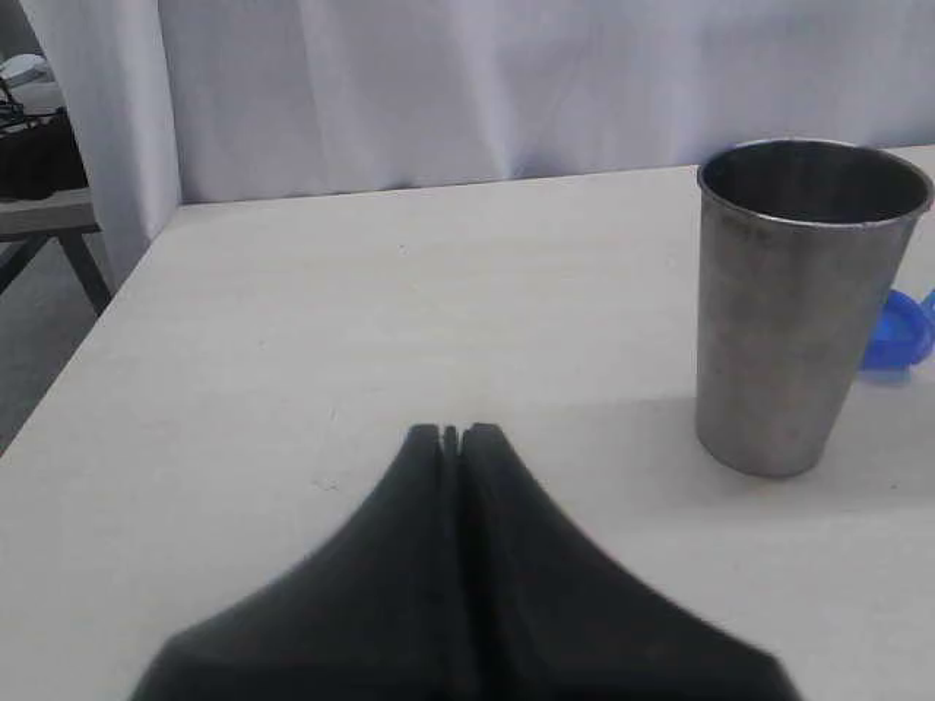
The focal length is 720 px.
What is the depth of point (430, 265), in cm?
54.7
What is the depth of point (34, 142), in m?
0.80
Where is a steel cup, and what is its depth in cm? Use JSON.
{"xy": [796, 300], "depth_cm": 28.7}
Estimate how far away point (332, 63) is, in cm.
61.7
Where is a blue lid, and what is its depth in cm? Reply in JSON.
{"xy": [899, 330], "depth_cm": 42.4}
